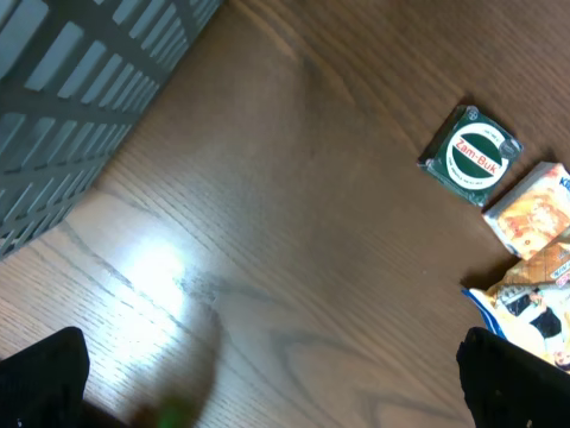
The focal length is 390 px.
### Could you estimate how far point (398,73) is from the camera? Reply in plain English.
The distance from the camera to point (398,73) is 343 mm.

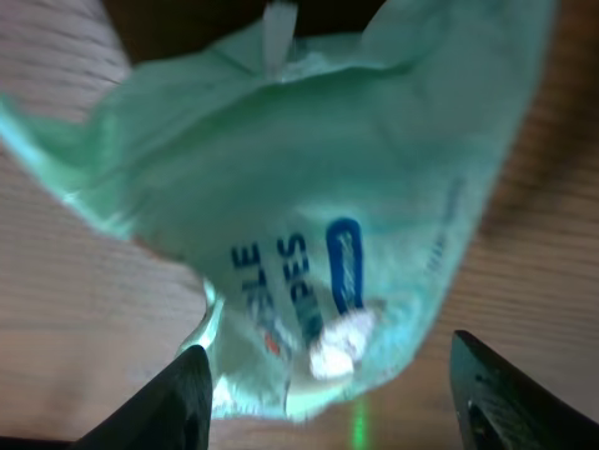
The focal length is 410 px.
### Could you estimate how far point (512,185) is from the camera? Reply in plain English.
The distance from the camera to point (512,185) is 88 mm.

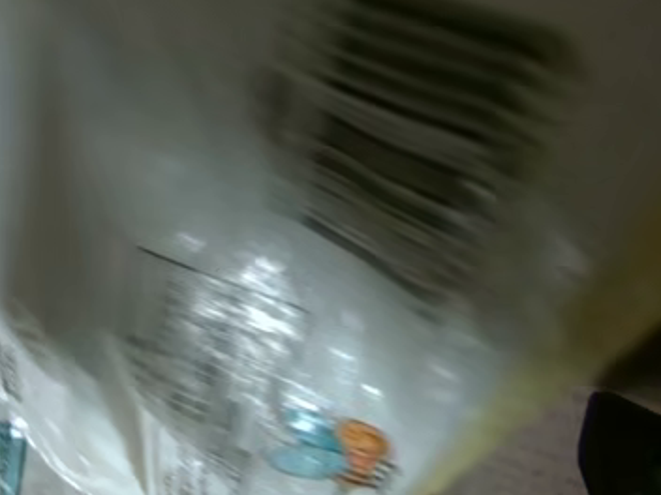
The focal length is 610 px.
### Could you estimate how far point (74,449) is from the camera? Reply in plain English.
The distance from the camera to point (74,449) is 110 mm.

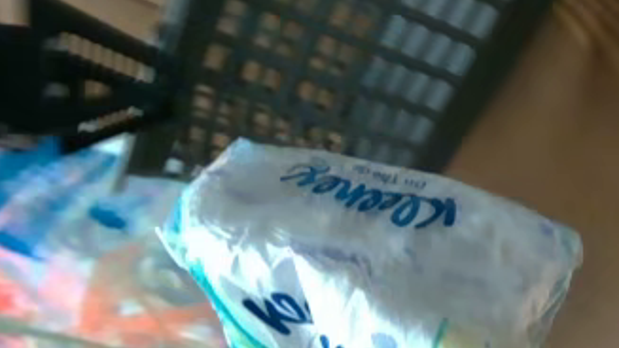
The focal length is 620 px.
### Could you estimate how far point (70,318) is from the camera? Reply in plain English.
The distance from the camera to point (70,318) is 1144 mm.

